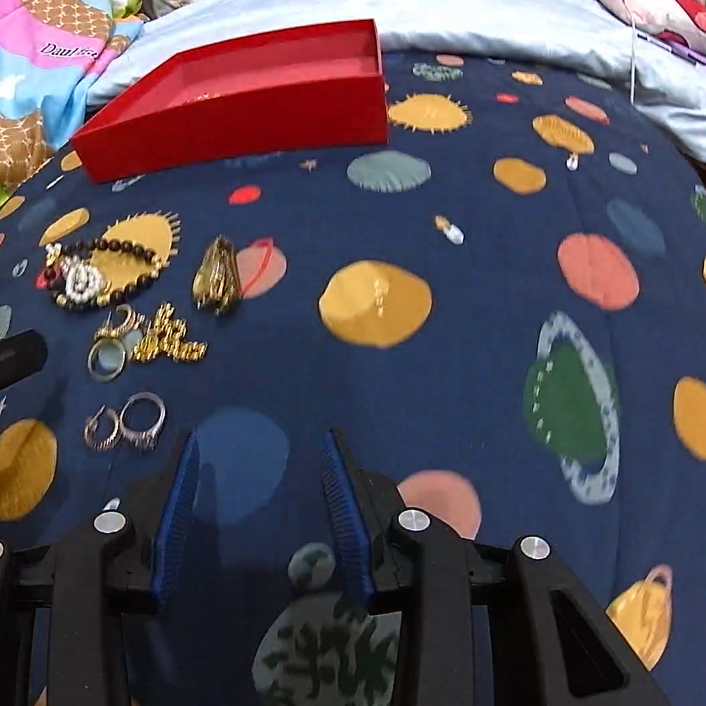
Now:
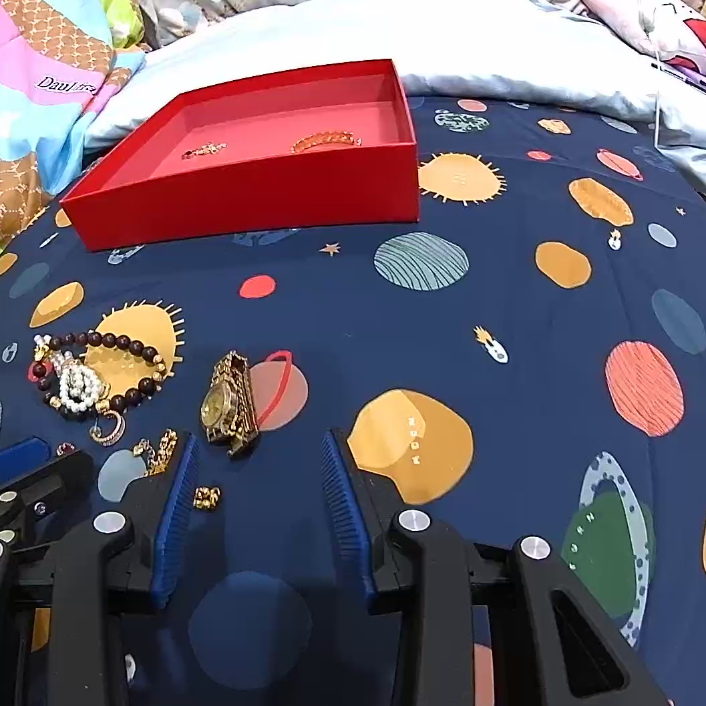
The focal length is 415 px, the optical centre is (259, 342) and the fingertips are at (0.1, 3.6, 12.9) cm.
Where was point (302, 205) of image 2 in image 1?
[285, 133]
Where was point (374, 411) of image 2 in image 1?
[344, 277]
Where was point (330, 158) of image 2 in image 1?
[310, 89]
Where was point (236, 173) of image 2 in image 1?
[228, 104]
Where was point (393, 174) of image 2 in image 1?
[365, 104]
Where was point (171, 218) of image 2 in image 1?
[170, 149]
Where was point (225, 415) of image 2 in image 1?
[213, 283]
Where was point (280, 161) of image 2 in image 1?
[267, 92]
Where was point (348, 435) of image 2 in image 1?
[322, 294]
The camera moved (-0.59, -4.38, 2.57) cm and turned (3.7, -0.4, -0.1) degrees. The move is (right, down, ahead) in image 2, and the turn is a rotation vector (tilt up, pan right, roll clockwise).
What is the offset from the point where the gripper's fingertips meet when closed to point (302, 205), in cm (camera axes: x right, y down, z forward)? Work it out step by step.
In image 1: (285, 133)
Lens distortion: too large to triangulate
Depth ~ 22.9 cm
Right of the camera ~ 2.5 cm
Down from the camera ~ -7.9 cm
Offset = (right, down, depth) - fingertips = (2.5, -7.9, 22.9) - (0.1, 3.6, 12.9) = (2.4, -11.5, 10.0) cm
Would closing now pinch that exact spot? no
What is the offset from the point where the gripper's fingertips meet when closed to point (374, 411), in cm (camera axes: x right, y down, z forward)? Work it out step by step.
In image 1: (344, 277)
Lens distortion: small
Without the rotation = (344, 277) rotated by (-3.7, 0.4, 0.1) degrees = (346, 304)
Parallax in y = 304 - 411 = -107 px
Pixels from centre = 304 - 342 = -38 px
Depth = (focal length * move down - pixels from centre * move ahead) / parallax = (415 * (-4.38) - (-38) * 2.57) / (-107) = (-1817.7 - (-97.66)) / (-107) = -1720.04 / (-107) = 16.1 cm
Right of the camera ~ 4.6 cm
Down from the camera ~ 2.8 cm
Offset = (right, down, depth) - fingertips = (4.6, 2.8, 16.1) - (0.1, 3.6, 12.9) = (4.5, -0.8, 3.2) cm
Would closing now pinch that exact spot? no
